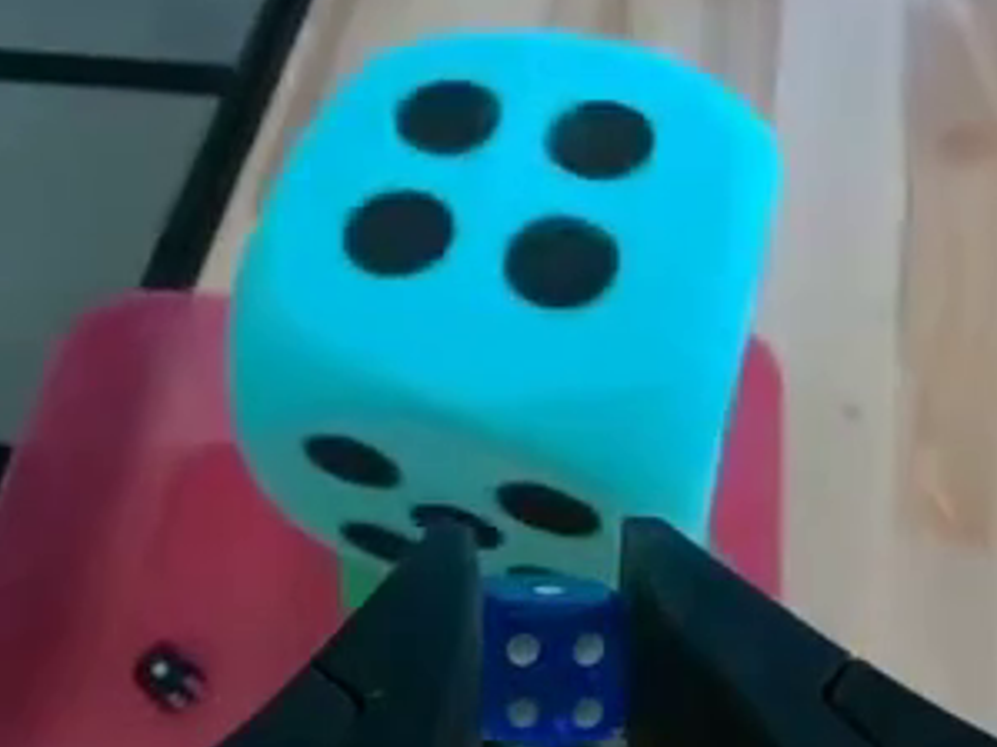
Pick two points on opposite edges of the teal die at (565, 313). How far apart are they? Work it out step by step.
Real span ~ 7.7 cm
Edge pixels: (246, 260), (746, 343)
Apparent span = sqrt((746 - 246)**2 + (343 - 260)**2) = 507 px
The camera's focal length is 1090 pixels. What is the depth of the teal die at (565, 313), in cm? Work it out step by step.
Depth = focal length * real span / apparent span = 1090 * 7.7 / 507 = 16.6 cm
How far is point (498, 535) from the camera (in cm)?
18.1
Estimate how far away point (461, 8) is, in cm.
43.2
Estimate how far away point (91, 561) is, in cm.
30.0
